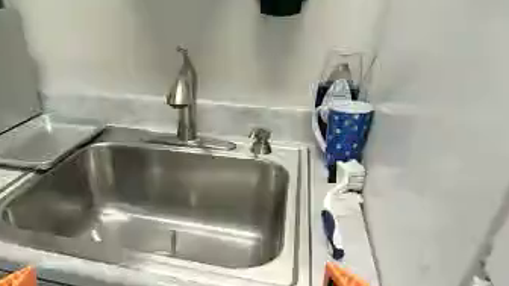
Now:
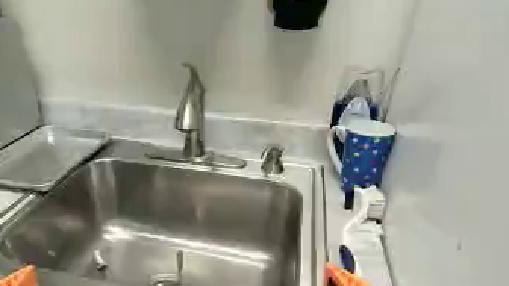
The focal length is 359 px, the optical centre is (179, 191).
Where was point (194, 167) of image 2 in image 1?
[187, 149]
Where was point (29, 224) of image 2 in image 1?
[28, 206]
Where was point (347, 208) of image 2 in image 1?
[330, 181]
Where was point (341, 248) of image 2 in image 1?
[323, 213]
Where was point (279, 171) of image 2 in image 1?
[267, 152]
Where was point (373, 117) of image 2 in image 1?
[354, 97]
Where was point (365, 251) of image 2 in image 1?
[346, 217]
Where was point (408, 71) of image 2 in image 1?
[384, 52]
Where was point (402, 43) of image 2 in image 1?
[379, 28]
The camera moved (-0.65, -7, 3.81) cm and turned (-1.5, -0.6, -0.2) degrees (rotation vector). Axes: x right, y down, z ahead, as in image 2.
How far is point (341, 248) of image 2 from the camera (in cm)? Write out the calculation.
Same point in image 1: (323, 213)
Lens distortion: small
Corrected for the turn = (323, 213) rotated by (1.5, 0.6, 0.2) degrees = (327, 204)
Parallax in y = 204 - 248 = -44 px
Pixels from centre = 204 - 191 = 13 px
Depth = (focal length · move down - pixels from centre · move ahead) / parallax = (359 · (-7) - 13 · 3.81) / (-44) = (-2513 - 49.53) / (-44) = -2562.53 / (-44) = 58.2 cm
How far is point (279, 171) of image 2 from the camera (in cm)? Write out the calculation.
Same point in image 1: (267, 152)
Lens distortion: small
Corrected for the turn = (267, 152) rotated by (1.5, 0.6, 0.2) degrees = (271, 143)
Parallax in y = 143 - 171 = -28 px
Pixels from centre = 143 - 191 = -48 px
Depth = (focal length · move down - pixels from centre · move ahead) / parallax = (359 · (-7) - (-48) · 3.81) / (-28) = (-2513 - (-182.88)) / (-28) = -2330.12 / (-28) = 83.2 cm
